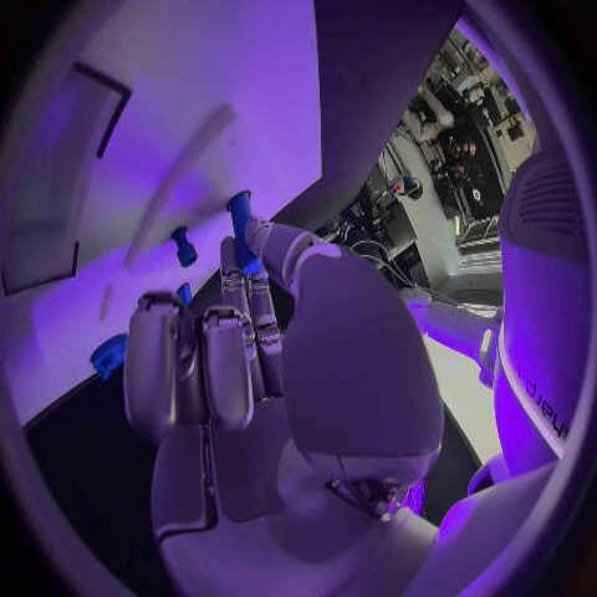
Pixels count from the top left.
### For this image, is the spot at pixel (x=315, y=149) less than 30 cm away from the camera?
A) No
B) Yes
B

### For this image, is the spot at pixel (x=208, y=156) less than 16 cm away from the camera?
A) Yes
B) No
A

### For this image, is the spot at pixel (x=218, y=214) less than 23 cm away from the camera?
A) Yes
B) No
A

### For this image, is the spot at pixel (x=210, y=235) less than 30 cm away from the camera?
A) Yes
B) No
A

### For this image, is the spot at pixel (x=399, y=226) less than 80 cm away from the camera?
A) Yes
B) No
B

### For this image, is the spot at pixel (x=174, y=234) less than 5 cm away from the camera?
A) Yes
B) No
B

